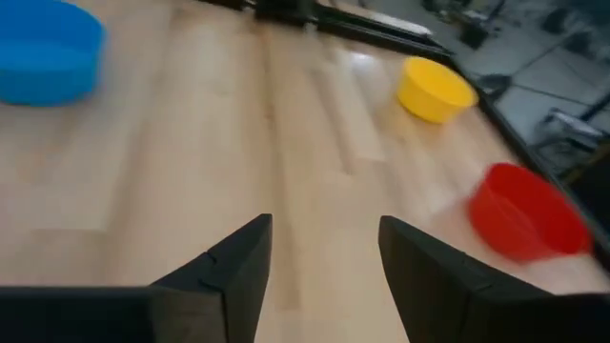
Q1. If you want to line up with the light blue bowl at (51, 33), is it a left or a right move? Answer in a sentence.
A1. In the photo, the light blue bowl at (51, 33) is found to the left of the gripper.

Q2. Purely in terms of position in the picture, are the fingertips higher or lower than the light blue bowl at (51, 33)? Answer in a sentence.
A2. The fingertips are lower in the picture.

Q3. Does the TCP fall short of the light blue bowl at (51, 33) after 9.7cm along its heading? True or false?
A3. True

